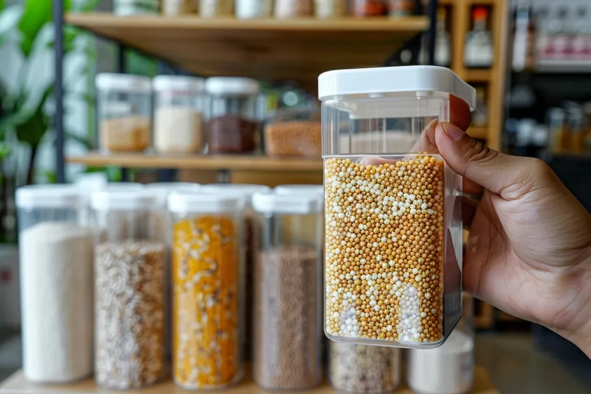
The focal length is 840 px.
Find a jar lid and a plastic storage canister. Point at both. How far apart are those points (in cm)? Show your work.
Jar lid: pixel (393, 82), depth ≈ 49.6 cm
Plastic storage canister: pixel (389, 207), depth ≈ 50.5 cm
Gap across the image ≈ 7.4 cm
Depth gap = 50.5 - 49.6 = 0.9 cm
Total distance = √(gap across the image² + depth gap²) = √(7.4² + 0.9²) = 7.5 cm
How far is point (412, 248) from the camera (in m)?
0.506
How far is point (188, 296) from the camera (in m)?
0.751
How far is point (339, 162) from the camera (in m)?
0.514
